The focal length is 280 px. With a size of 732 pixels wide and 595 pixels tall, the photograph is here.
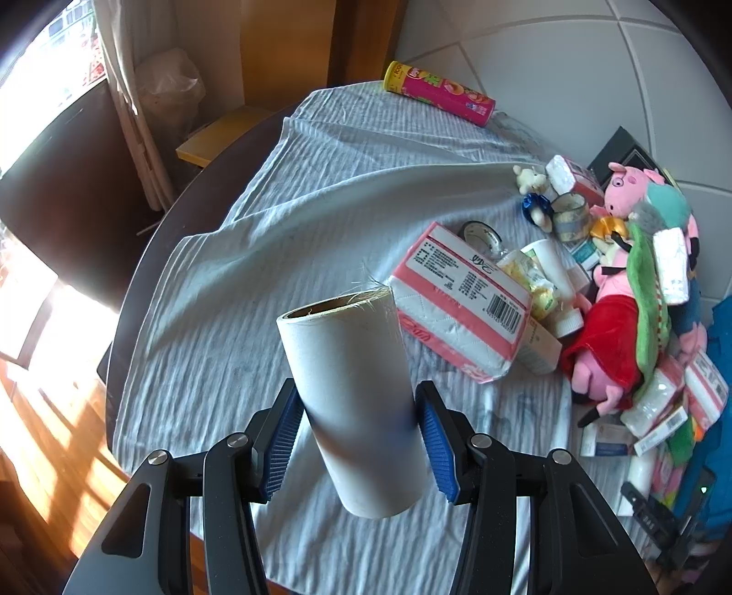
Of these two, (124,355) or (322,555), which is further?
(124,355)

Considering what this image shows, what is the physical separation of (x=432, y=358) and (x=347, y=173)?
0.235m

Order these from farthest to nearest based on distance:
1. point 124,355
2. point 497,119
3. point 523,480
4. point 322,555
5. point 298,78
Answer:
point 298,78, point 497,119, point 124,355, point 322,555, point 523,480

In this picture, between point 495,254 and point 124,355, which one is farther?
point 495,254

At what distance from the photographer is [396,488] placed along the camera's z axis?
99 mm

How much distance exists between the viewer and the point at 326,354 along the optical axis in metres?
0.092

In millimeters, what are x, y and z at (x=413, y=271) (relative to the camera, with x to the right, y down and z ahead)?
(39, -31, 208)

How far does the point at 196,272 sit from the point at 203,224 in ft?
0.268

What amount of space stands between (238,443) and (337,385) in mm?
39

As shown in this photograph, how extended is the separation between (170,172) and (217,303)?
47.92 inches

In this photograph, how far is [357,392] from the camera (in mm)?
94

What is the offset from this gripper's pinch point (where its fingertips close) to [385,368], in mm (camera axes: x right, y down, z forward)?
(9, -16, -34)

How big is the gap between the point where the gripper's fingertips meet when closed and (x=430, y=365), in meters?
0.124

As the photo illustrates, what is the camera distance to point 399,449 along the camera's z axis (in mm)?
100

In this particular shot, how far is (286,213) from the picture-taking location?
247mm

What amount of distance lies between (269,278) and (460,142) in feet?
1.233

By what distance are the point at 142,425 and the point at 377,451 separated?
0.219m

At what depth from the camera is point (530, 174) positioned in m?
0.331

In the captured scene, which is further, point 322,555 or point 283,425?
point 322,555

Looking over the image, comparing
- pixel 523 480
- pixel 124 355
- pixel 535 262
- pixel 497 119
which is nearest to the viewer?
pixel 523 480

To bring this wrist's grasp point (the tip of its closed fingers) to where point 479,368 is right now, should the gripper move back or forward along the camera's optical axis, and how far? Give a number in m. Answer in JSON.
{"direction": "forward", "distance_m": 0.079}

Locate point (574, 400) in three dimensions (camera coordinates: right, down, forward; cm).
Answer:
(23.7, 9.7, 23.6)

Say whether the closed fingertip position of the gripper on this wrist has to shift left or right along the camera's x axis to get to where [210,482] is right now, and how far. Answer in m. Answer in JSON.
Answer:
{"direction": "left", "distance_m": 0.038}

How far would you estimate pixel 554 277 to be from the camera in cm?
23.9

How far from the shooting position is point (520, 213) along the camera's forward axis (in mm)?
338

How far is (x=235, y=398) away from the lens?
204mm

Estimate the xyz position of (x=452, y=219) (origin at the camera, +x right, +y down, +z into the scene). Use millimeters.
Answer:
(106, -109, 303)
